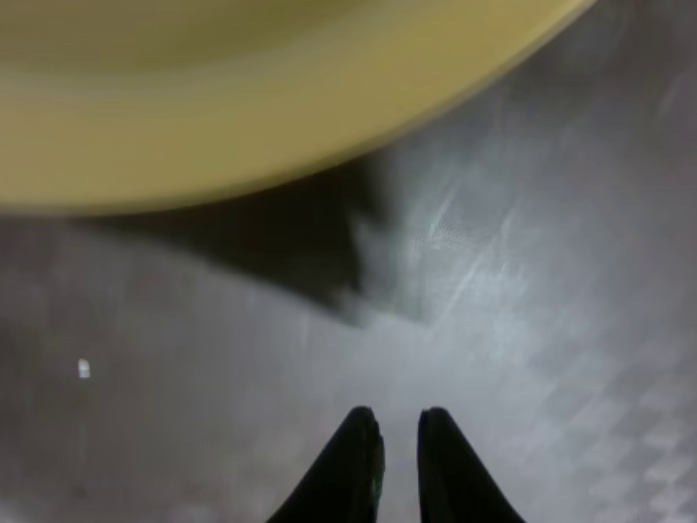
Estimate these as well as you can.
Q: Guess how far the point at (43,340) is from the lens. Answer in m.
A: Around 0.107 metres.
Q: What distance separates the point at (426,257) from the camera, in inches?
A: Somewhere near 3.9 inches.
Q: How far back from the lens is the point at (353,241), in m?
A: I'd estimate 0.096 metres.
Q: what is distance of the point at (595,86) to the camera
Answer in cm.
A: The depth is 8.1 centimetres.
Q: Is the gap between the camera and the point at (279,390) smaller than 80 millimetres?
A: no
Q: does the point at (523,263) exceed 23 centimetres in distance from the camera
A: no
